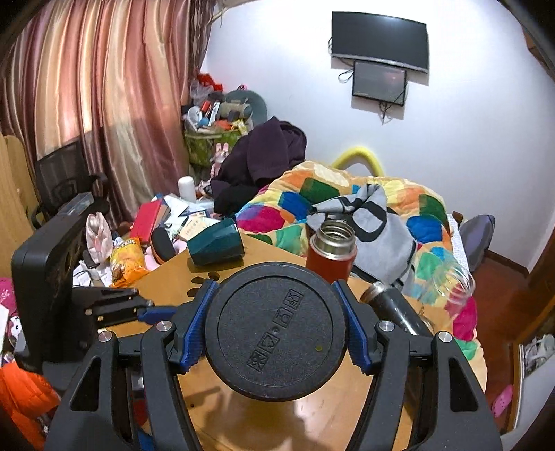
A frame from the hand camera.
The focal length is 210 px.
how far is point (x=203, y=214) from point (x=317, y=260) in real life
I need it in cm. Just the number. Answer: 73.3
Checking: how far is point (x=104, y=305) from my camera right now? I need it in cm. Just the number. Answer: 13.8
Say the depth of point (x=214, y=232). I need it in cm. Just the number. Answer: 34.9
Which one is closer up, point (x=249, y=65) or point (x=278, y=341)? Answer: point (x=278, y=341)
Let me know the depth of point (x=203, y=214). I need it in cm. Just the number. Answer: 88.2
